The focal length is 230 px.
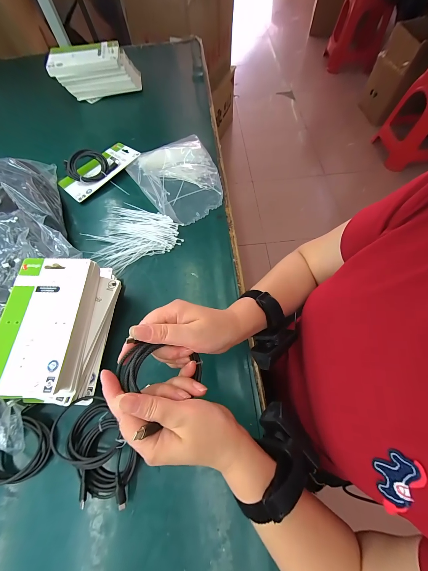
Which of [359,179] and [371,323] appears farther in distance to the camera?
[359,179]

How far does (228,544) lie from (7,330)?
1.239 ft

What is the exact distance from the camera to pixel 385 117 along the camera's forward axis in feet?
5.87

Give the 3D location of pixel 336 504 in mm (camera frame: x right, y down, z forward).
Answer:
(214, 382, 401)

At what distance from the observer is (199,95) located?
25.49 inches

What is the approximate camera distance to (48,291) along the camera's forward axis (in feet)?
1.03

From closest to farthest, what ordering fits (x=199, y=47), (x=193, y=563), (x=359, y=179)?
(x=193, y=563)
(x=199, y=47)
(x=359, y=179)

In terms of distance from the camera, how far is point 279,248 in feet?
4.43

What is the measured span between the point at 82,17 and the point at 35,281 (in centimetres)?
222.4

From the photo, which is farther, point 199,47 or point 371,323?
point 199,47

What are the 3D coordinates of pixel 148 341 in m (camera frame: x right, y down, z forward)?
(-0.065, 0.055, 0.227)

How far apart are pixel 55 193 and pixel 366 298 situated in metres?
0.58

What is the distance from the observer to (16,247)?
1.220ft

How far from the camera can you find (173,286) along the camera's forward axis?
0.41 metres

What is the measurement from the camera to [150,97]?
660mm

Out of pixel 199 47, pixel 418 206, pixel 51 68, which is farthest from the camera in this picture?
pixel 199 47

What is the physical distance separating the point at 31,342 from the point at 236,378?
0.28 metres

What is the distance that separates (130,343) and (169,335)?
1.58 inches

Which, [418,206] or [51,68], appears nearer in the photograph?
[418,206]

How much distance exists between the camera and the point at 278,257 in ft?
4.52

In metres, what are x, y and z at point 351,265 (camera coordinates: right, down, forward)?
(0.151, -0.022, 0.251)

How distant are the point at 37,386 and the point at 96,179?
1.388ft

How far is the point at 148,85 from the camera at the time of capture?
659mm
